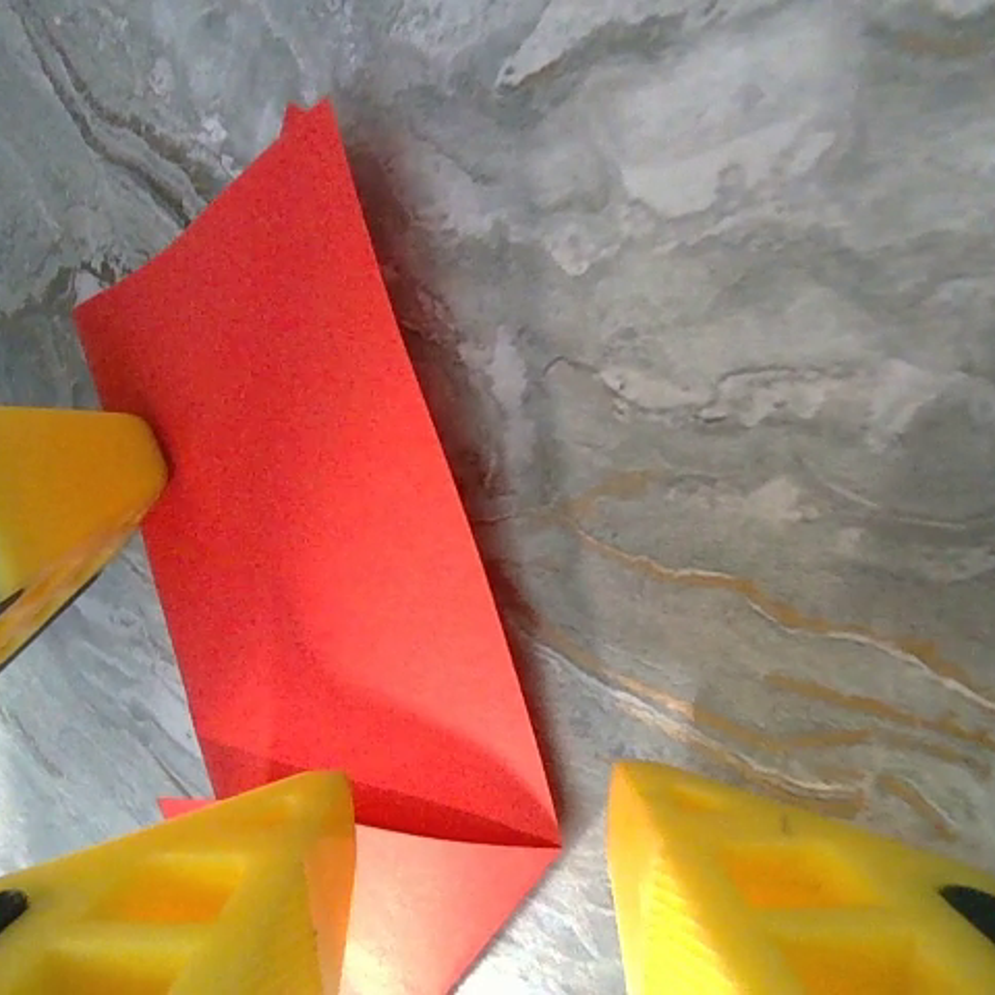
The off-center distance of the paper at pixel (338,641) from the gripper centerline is 2.3 centimeters left.
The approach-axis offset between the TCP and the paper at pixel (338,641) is 4.1 centimeters.
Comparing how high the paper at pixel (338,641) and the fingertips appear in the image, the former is higher.
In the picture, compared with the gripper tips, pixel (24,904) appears lower.
